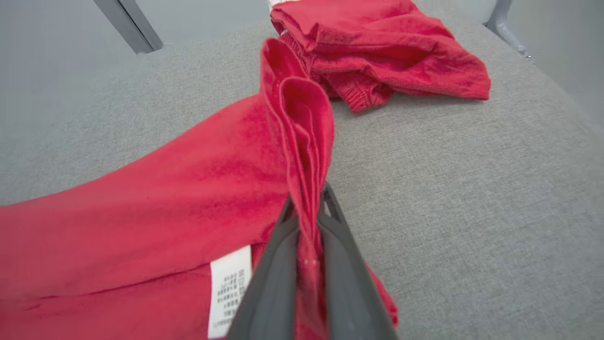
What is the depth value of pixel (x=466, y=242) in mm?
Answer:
140 mm
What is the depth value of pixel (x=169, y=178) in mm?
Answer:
168 mm
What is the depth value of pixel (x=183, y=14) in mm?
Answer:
527 mm
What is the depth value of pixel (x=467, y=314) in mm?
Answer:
123 mm
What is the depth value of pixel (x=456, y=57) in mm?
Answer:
171 mm
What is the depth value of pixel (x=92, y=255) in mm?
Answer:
145 mm
